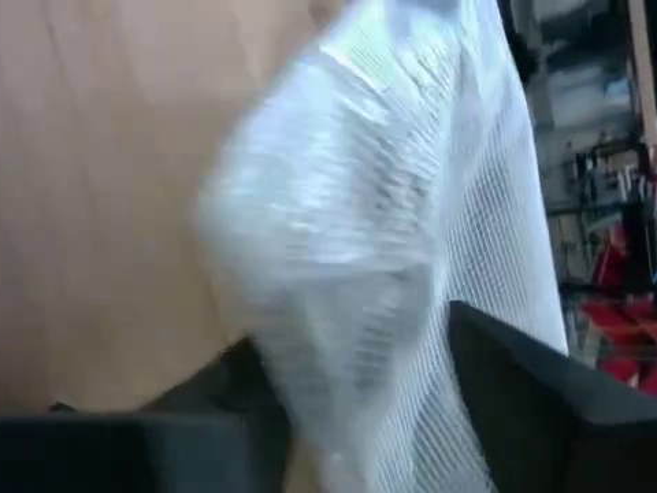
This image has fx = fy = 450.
Tell me the distance from the viewpoint to the surface at column 594, row 73. Tell me briefly.

I'd estimate 239.3 cm.

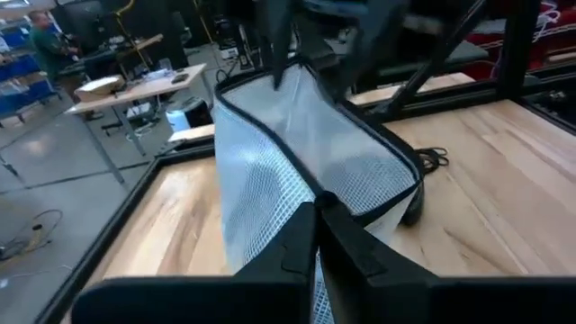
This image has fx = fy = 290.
Tell me the distance from the viewpoint to the surface at column 31, row 182. Tell me briefly.

I'd estimate 326.1 cm.

